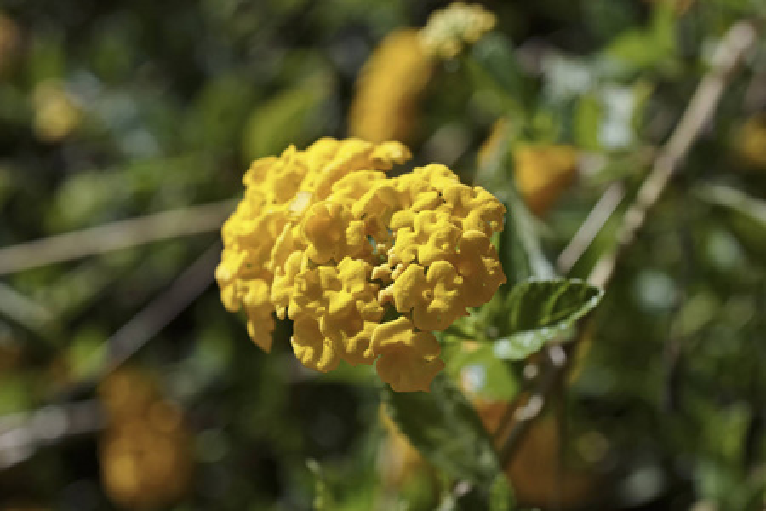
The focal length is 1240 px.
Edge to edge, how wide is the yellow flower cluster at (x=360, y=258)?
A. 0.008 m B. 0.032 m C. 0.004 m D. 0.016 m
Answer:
B
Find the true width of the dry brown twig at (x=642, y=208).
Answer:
0.003 m.
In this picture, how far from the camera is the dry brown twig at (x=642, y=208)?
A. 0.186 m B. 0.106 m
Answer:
A
